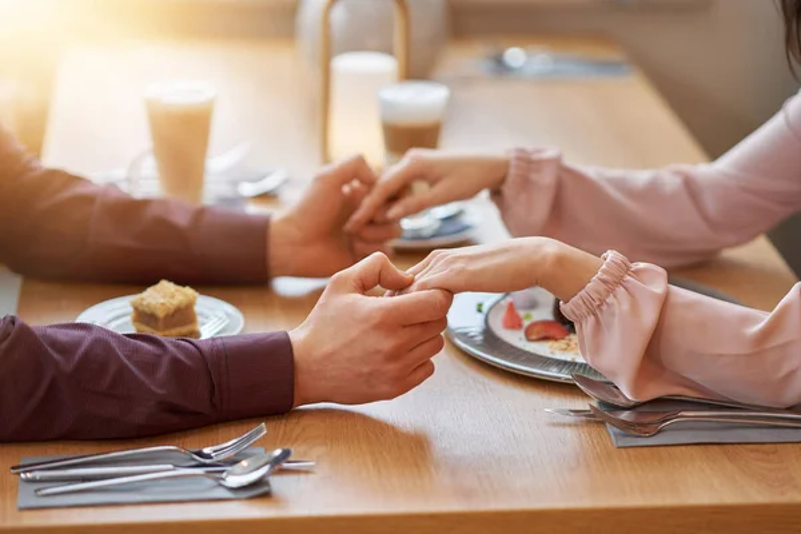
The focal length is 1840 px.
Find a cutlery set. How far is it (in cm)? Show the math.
Position in the image: (158, 471)
Edges: (11, 471), (313, 463)
Apparent span = √((313 − 11)² + (471 − 463)²) = 302 px
Physical span ≈ 22.5 cm
Distance = focal length × physical span ÷ apparent span = 1840 × 22.5 ÷ 302 = 137.1 cm
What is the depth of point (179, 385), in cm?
145.0
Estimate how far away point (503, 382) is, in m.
1.55
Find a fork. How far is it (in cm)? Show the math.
Position in the image: (128, 453)
Edges: (11, 469), (264, 431)
Apparent span = √((264 − 11)² + (469 − 431)²) = 256 px
Physical span ≈ 19.5 cm
Distance = focal length × physical span ÷ apparent span = 1840 × 19.5 ÷ 256 = 140.2 cm
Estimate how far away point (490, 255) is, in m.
1.51
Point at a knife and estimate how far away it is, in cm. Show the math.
Position in the image: (135, 470)
Edges: (20, 475), (314, 465)
Apparent span = √((314 − 20)² + (475 − 465)²) = 294 px
Physical span ≈ 21.8 cm
Distance = focal length × physical span ÷ apparent span = 1840 × 21.8 ÷ 294 = 136.4 cm
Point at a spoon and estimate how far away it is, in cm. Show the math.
Position in the image: (223, 478)
Edges: (36, 491), (290, 454)
Apparent span = √((290 − 36)² + (491 − 454)²) = 257 px
Physical span ≈ 19.0 cm
Distance = focal length × physical span ÷ apparent span = 1840 × 19.0 ÷ 257 = 136.0 cm
